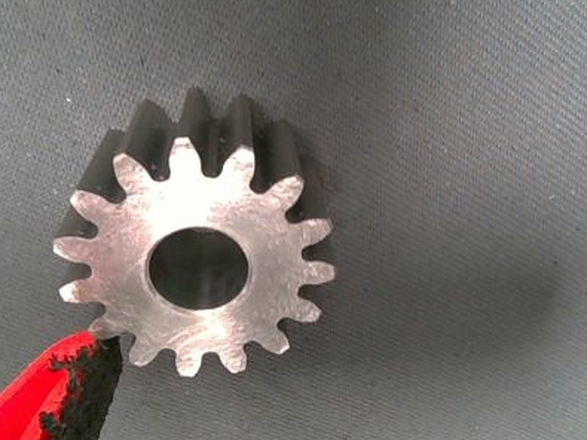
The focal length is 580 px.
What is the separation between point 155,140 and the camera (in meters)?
0.091

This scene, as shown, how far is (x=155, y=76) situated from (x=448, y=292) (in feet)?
0.242

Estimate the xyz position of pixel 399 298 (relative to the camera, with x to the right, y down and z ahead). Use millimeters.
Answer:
(23, 17, 123)

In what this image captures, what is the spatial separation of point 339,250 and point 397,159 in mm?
22

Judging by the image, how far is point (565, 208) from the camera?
116 millimetres

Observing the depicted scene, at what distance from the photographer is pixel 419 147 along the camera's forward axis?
0.107 m

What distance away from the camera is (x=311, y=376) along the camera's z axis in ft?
0.433

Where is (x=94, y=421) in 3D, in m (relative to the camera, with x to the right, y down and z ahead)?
(-0.030, 0.031, 0.089)

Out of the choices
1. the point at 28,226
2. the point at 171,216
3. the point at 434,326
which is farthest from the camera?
the point at 434,326

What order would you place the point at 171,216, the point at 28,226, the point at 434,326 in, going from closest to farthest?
the point at 171,216, the point at 28,226, the point at 434,326

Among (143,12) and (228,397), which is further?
(228,397)

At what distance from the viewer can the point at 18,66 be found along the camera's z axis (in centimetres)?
9.4

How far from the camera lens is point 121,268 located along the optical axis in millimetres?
84

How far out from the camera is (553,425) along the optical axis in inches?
5.82

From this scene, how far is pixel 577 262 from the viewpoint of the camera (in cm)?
12.3

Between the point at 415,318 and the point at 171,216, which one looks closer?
the point at 171,216

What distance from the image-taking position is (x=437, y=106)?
0.339 feet

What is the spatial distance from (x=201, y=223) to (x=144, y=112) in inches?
1.00

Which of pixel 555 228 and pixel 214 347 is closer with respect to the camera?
pixel 214 347

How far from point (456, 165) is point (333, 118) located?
1.03 inches

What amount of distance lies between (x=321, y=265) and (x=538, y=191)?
0.175 feet

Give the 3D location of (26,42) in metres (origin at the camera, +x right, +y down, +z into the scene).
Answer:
(-0.042, -0.028, 0.092)
